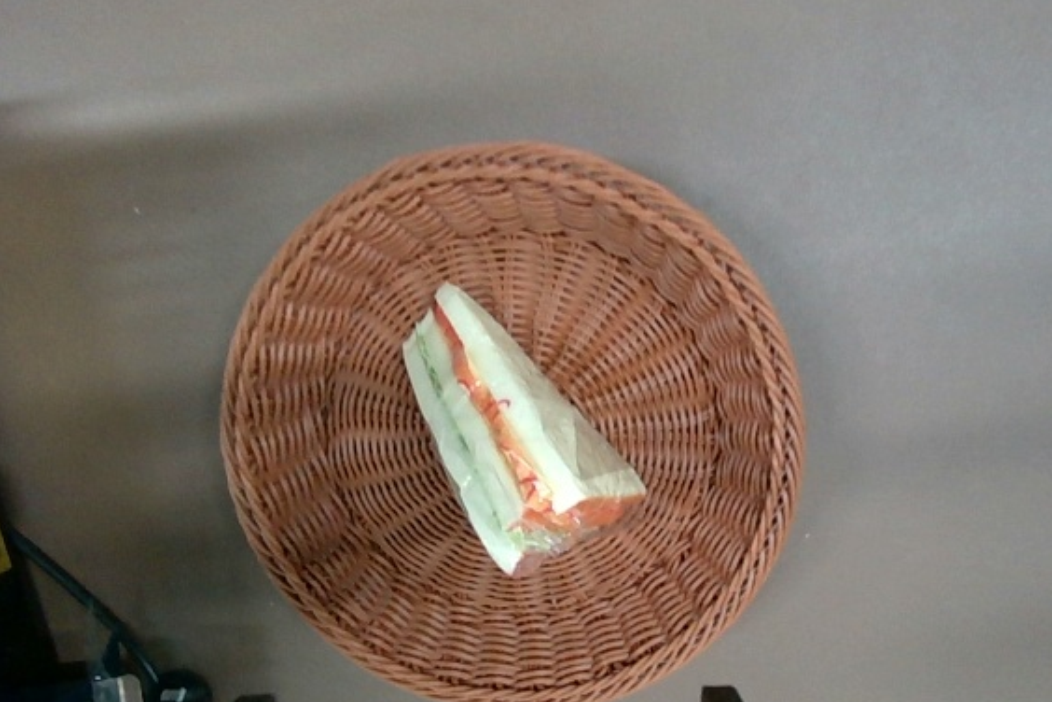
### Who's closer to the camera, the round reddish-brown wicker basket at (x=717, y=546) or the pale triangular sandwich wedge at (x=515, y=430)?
pale triangular sandwich wedge

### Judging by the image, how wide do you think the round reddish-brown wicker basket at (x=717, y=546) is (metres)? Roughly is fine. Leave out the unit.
0.29

